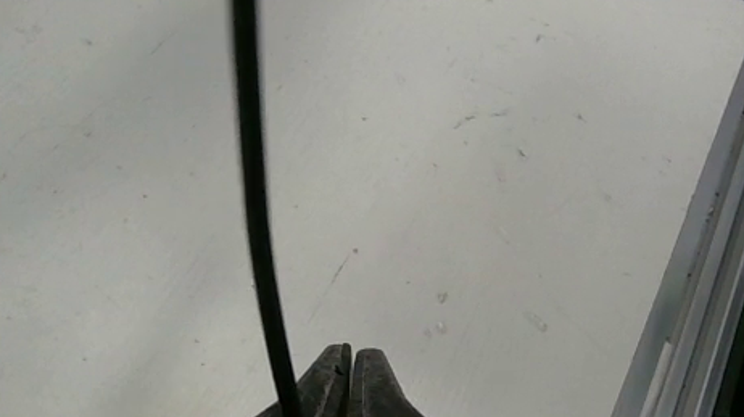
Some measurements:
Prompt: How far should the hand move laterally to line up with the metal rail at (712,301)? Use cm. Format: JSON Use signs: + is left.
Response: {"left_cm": -20.1}

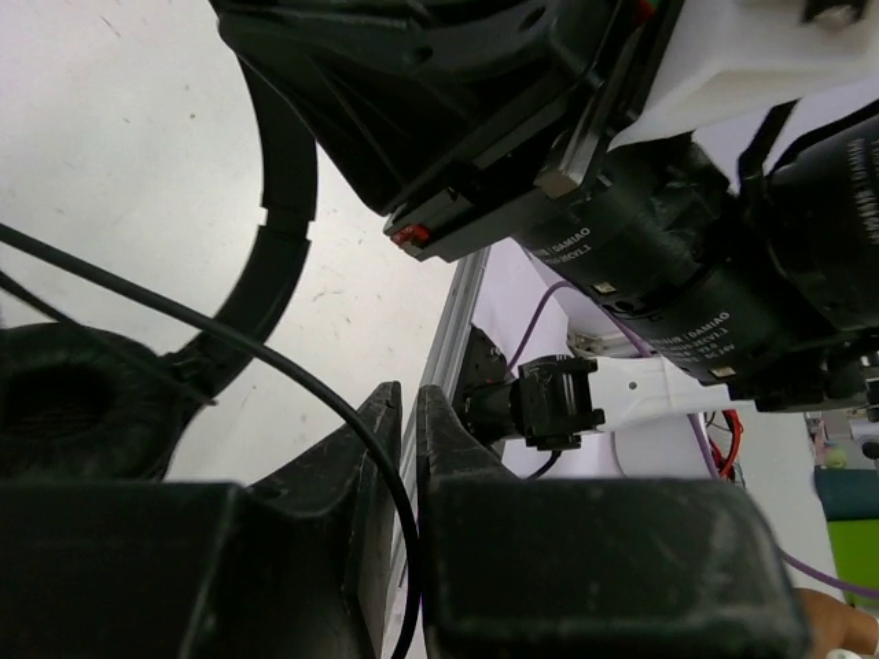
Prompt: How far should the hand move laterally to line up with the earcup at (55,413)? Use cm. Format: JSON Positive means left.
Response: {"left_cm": 11.0}

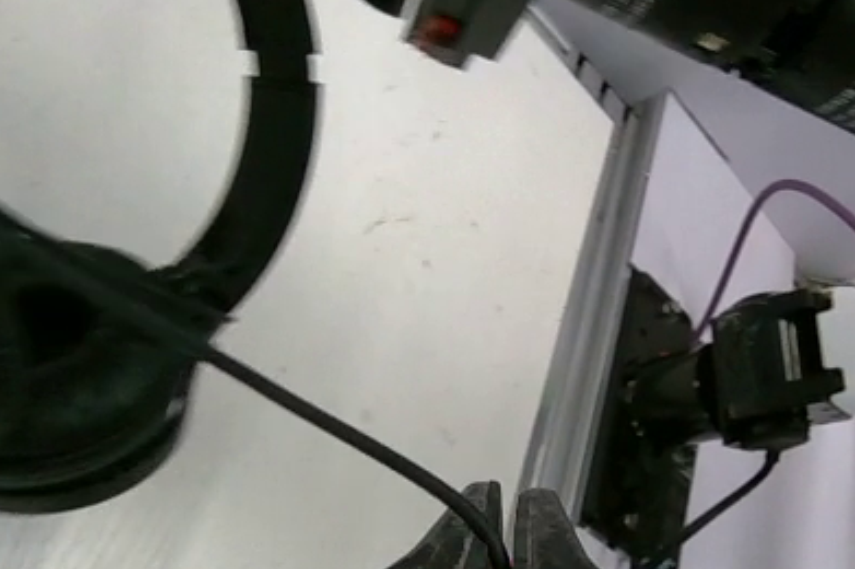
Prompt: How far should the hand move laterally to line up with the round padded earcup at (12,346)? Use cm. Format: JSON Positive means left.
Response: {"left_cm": 9.8}

